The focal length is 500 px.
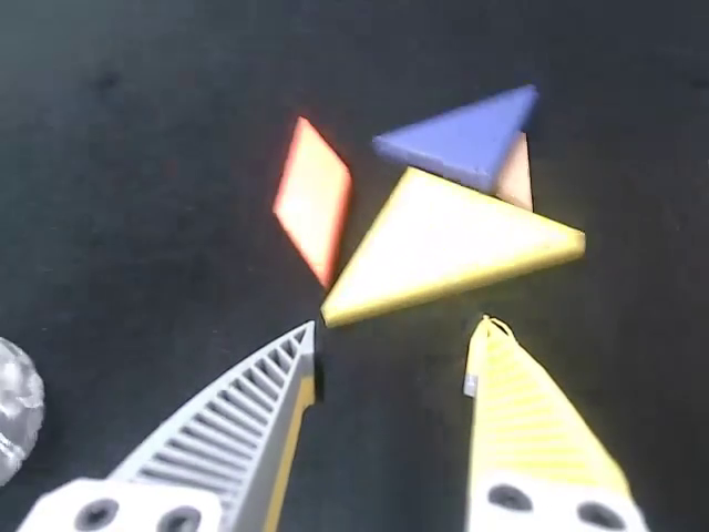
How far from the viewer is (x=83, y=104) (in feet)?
0.894

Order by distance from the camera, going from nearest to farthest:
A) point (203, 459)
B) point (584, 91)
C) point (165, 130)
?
1. point (203, 459)
2. point (584, 91)
3. point (165, 130)

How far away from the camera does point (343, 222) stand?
212mm

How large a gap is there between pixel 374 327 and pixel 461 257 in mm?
42

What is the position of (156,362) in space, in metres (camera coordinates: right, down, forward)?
(-0.072, 0.040, 0.196)

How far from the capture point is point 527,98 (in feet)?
0.733

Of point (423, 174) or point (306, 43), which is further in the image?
point (306, 43)

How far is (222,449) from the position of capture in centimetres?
8.8

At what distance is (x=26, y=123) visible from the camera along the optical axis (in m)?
0.272

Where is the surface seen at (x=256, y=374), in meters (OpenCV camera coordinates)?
(-0.018, 0.024, 0.108)

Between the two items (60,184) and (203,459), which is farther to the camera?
(60,184)

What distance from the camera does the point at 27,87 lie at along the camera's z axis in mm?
287

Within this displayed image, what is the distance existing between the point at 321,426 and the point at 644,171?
6.30 inches

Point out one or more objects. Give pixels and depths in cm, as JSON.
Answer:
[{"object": "large yellow triangle", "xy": [443, 244], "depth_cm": 19.5}, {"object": "small pale-orange triangle", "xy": [515, 173], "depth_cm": 20.7}, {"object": "blue triangle", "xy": [459, 135], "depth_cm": 21.7}, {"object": "orange parallelogram", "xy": [311, 197], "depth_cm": 21.2}]

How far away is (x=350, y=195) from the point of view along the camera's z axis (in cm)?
21.8

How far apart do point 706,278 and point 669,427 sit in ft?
0.184

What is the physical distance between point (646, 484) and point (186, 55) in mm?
282

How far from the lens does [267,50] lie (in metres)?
0.269
